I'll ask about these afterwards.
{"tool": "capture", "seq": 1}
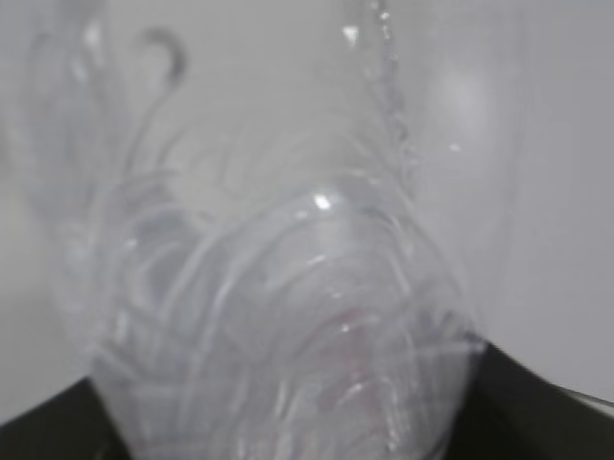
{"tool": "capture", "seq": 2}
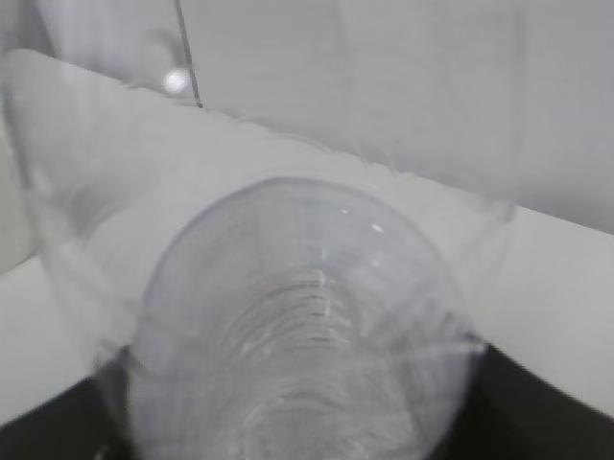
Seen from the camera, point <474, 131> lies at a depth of 32 centimetres.
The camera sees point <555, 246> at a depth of 28 centimetres.
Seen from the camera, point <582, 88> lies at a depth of 26 centimetres.
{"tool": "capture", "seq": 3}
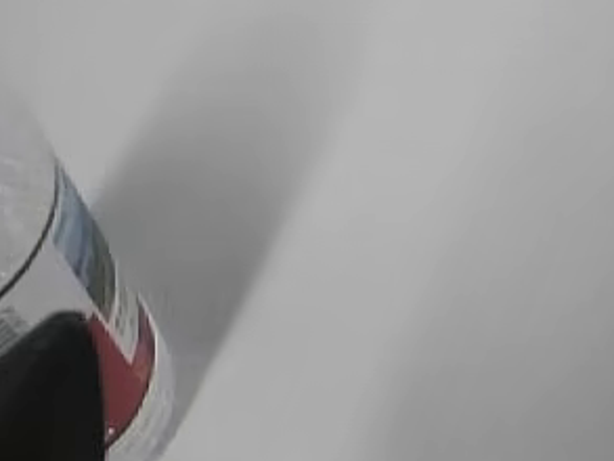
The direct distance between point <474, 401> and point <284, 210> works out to 9 centimetres.
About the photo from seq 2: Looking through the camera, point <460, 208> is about 31 centimetres away.
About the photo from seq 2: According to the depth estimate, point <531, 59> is 27 centimetres from the camera.
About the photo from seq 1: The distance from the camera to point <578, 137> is 29 centimetres.
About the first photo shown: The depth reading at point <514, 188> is 31 centimetres.
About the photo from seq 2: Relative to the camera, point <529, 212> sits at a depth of 31 centimetres.
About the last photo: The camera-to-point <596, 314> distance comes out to 33 centimetres.
